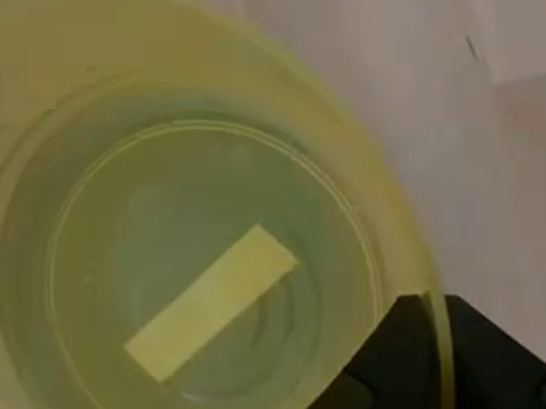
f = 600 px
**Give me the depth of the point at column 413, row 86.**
around 24.2 cm

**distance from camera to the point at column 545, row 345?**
around 22.1 cm

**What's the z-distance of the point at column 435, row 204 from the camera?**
around 23.5 cm

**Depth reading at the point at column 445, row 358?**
around 8.2 cm

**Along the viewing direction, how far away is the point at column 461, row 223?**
around 23.2 cm

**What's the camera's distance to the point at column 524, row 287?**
around 22.5 cm

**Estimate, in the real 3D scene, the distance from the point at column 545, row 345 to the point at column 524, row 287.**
around 2.4 cm

